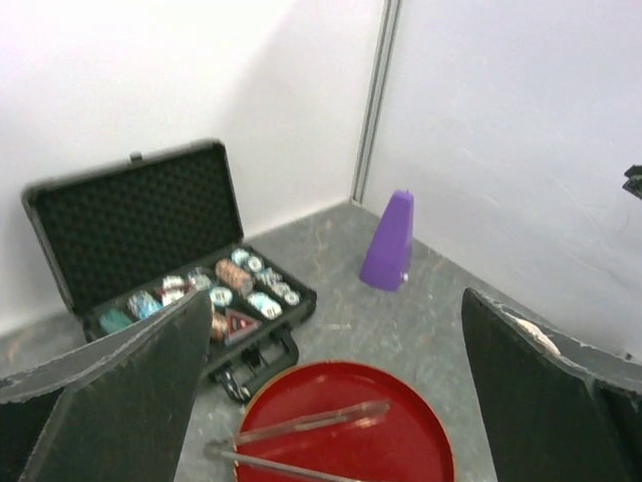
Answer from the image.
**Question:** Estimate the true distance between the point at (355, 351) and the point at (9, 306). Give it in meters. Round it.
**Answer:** about 0.58 m

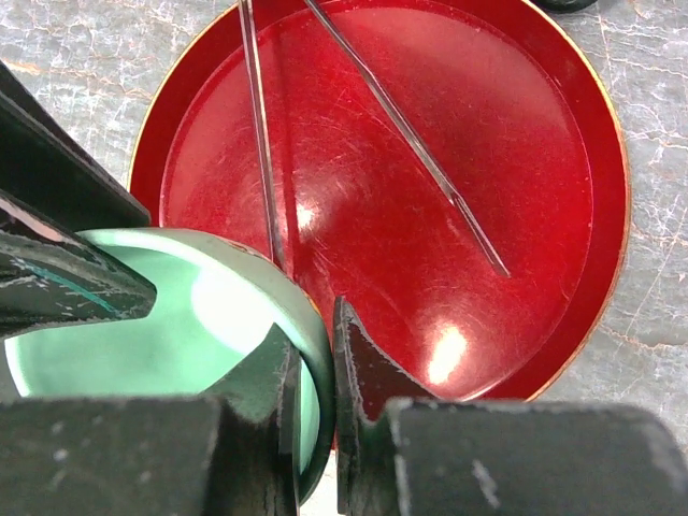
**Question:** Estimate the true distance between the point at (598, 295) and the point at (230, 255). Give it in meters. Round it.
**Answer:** about 0.22 m

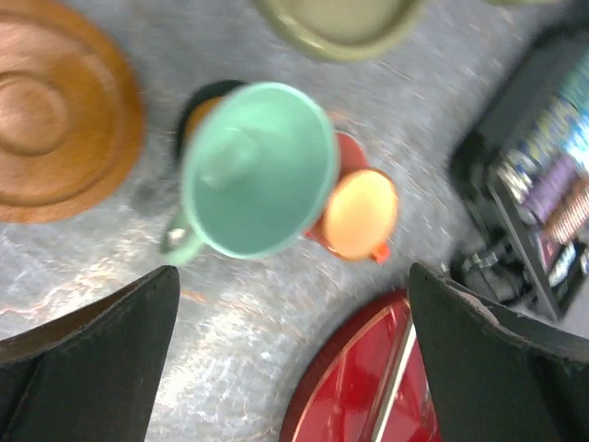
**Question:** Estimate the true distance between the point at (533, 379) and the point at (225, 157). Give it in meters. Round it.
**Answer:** about 0.22 m

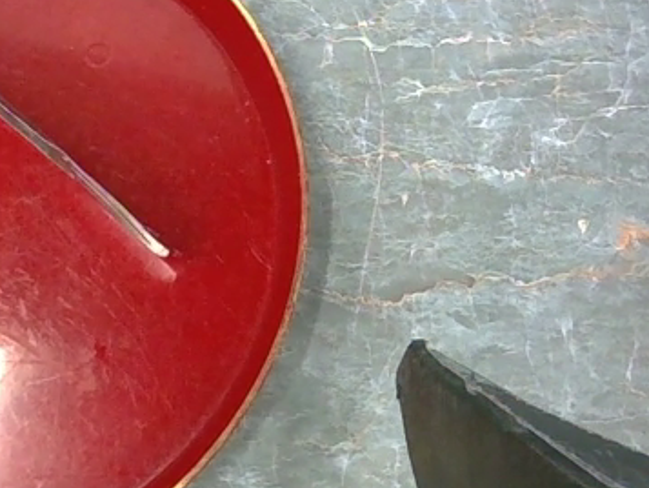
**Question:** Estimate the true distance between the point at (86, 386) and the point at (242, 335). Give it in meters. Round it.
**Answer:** about 0.07 m

